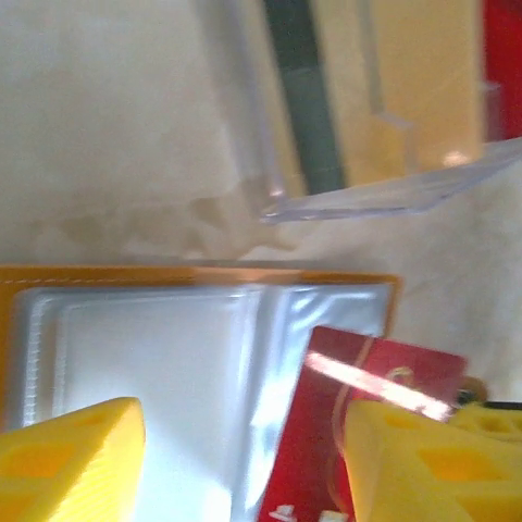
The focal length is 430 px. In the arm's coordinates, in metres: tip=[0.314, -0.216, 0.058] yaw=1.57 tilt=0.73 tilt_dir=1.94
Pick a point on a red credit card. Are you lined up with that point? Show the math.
Red credit card: at (312, 435)
Going straight down, the gripper lands at: (168, 368)
Error right in the picture ≈ 0.049 m
Error up in the picture ≈ -0.035 m
Picture right, in the arm's axes = (cos(yaw), sin(yaw)) = (cos(1.57), sin(1.57)) = (0.001, 1.000)
Picture up, in the arm's axes = (-sin(yaw), cos(yaw)) = (-1.000, 0.001)
Move = error right * picture right + error up * picture up = 0.049 * (0.001, 1.000) + (-0.035) * (-1.000, 0.001) = (0.035, 0.049) m
New position = tip + move = (0.314, -0.216) + (0.035, 0.049) = (0.349, -0.167) m
Distance to move = sqrt(0.035^2 + 0.049^2) = 0.060 m
Lined up (within 0.02 m)? 0.060 >= 0.02, so no
